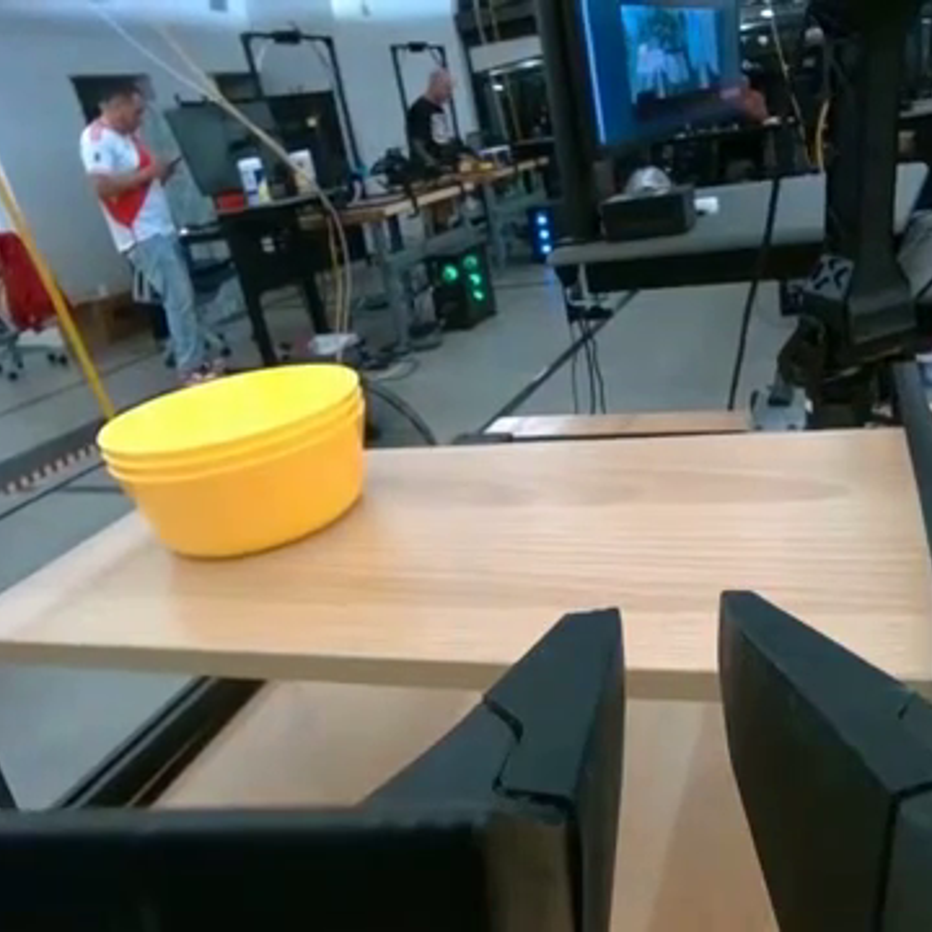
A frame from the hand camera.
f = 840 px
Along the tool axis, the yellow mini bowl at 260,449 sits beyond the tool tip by 24.3 cm.
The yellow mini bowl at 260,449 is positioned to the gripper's left.
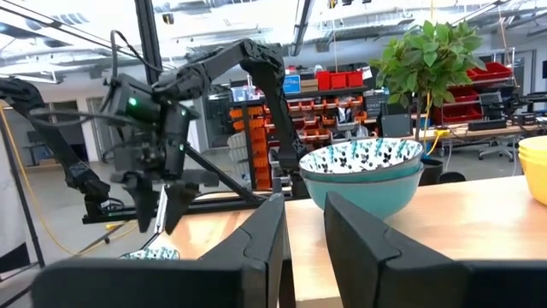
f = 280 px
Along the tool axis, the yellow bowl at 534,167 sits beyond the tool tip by 15.3 cm.
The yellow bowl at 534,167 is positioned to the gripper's right.
